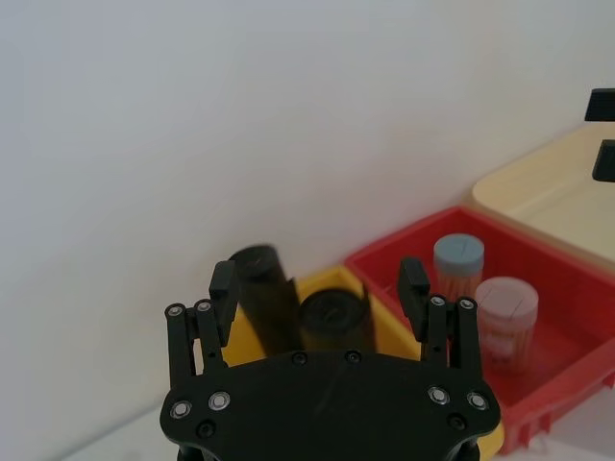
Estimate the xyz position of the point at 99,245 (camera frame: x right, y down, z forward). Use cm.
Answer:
(-17.3, 1.1, 31.4)

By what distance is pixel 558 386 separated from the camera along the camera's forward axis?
268mm

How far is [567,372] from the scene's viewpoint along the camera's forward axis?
10.85 inches

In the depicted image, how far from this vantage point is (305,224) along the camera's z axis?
414 millimetres

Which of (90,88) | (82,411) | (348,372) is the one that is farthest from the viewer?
(82,411)

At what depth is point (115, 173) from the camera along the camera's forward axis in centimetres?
30.4

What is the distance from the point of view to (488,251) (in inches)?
17.74

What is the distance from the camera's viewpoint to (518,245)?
16.06 inches

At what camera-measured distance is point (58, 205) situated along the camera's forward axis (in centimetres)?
28.9

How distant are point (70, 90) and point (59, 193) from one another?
0.08 metres

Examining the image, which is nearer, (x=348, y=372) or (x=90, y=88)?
(x=348, y=372)

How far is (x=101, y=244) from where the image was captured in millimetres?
315

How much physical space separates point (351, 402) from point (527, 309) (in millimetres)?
271

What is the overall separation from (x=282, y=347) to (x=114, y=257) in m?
0.17

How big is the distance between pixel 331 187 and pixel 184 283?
0.596 ft

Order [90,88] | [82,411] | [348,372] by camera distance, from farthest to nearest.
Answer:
[82,411], [90,88], [348,372]

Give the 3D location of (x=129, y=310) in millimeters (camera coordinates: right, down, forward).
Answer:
(-163, 73, 347)

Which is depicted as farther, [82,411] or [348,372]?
[82,411]

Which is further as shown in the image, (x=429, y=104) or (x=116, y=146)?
(x=429, y=104)

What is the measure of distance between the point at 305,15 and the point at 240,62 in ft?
0.25

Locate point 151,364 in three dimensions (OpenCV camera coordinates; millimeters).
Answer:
(-159, 136, 384)

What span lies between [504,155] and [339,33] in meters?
0.31

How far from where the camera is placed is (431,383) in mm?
106
